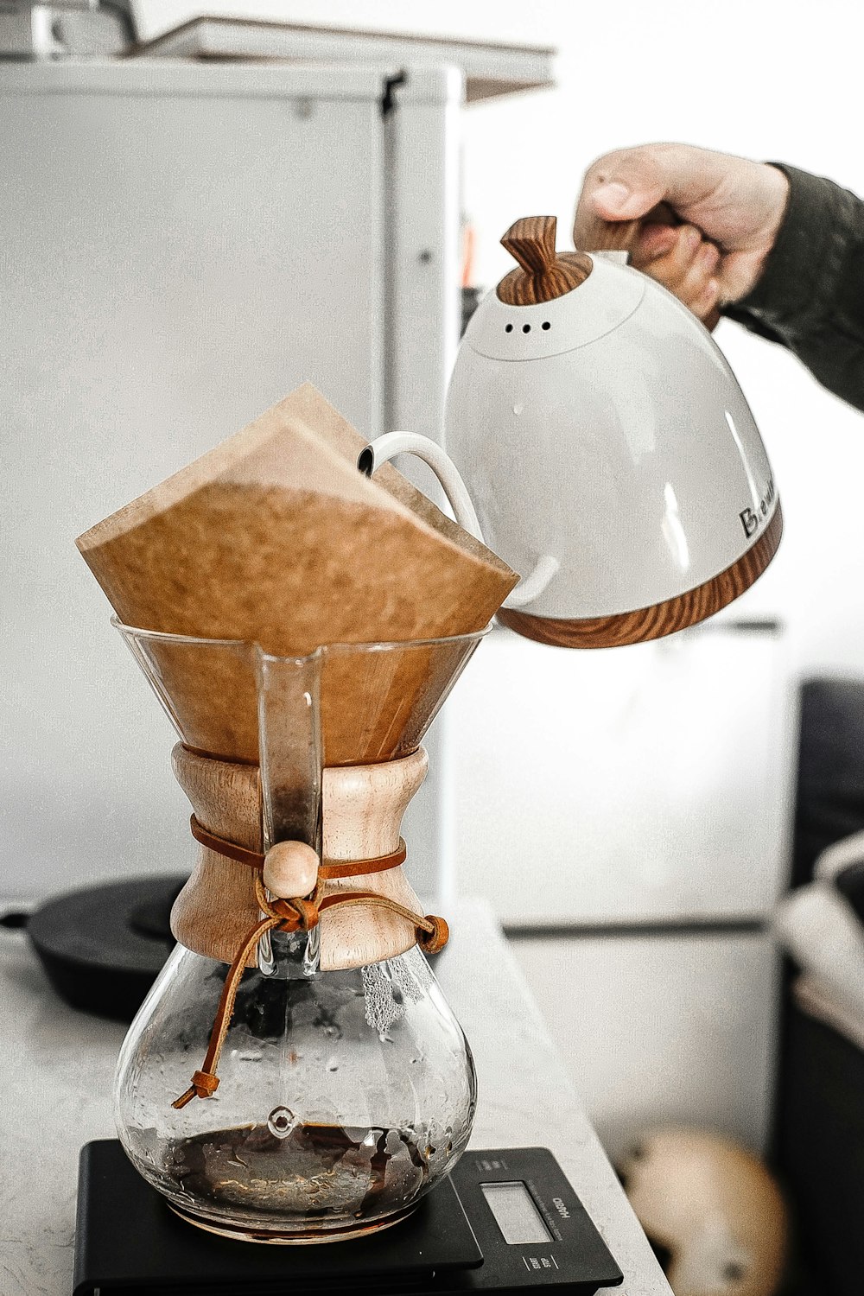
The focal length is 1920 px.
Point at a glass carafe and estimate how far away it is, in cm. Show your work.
Pixel: (323, 989)
Opposite edges: (292, 1238), (308, 657)
Size in the image = sqrt((308 - 292)**2 + (1238 - 657)**2) = 581 px
Actual size ~ 22.2 cm
Depth = focal length * actual size / size in the image = 1920 * 22.2 / 581 = 73.4 cm
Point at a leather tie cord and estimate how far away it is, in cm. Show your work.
Pixel: (293, 922)
Opposite edges: (171, 1103), (402, 841)
Size in the image = sqrt((402 - 171)**2 + (1103 - 841)**2) = 349 px
Actual size ~ 12.8 cm
Depth = focal length * actual size / size in the image = 1920 * 12.8 / 349 = 70.4 cm
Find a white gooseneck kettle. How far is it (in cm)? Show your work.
Pixel: (601, 450)
Opposite edges: (504, 236), (679, 629)
Size in the image = sqrt((679 - 504)**2 + (629 - 236)**2) = 430 px
Actual size ~ 18.2 cm
Depth = focal length * actual size / size in the image = 1920 * 18.2 / 430 = 81.3 cm
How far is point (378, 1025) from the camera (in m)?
0.740
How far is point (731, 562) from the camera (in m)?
0.817
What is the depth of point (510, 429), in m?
0.815
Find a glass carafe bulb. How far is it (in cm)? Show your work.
Pixel: (298, 1095)
Opposite edges: (117, 1106), (474, 1088)
Size in the image = sqrt((474 - 117)**2 + (1106 - 1088)**2) = 357 px
Actual size ~ 13.8 cm
Depth = focal length * actual size / size in the image = 1920 * 13.8 / 357 = 74.2 cm
